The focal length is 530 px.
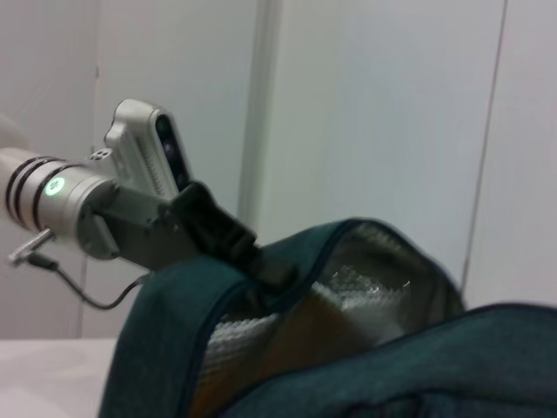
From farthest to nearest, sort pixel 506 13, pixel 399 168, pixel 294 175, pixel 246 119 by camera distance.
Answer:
pixel 246 119 → pixel 294 175 → pixel 399 168 → pixel 506 13

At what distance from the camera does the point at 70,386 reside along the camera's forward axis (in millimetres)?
547

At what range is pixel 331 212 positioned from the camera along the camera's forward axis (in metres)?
0.880

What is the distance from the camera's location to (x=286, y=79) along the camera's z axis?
1.155 meters

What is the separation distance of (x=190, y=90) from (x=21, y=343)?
2.661ft

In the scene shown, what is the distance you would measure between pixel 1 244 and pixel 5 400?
95.0 centimetres

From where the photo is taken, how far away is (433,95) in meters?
0.630

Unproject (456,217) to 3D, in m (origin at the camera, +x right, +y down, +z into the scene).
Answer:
(0.189, 0.007, 0.581)

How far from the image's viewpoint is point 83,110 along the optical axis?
127.9 centimetres

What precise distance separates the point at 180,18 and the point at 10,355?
913mm

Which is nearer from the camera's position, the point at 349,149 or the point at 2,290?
the point at 349,149

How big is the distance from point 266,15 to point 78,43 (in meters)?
0.451

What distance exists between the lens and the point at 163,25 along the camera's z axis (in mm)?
1260

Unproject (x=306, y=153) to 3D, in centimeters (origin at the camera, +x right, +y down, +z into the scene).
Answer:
(4.4, -11.1, 101.9)

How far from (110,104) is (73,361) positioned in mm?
822

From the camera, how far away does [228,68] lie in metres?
1.296

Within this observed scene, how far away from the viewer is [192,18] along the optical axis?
4.147 feet

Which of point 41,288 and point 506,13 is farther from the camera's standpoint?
point 41,288

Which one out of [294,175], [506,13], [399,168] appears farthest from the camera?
[294,175]

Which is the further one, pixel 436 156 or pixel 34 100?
pixel 34 100

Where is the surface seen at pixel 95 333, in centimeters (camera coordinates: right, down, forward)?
(-50.9, 33.0, 143.1)

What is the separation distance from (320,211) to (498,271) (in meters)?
0.428

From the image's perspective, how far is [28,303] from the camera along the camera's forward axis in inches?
54.37
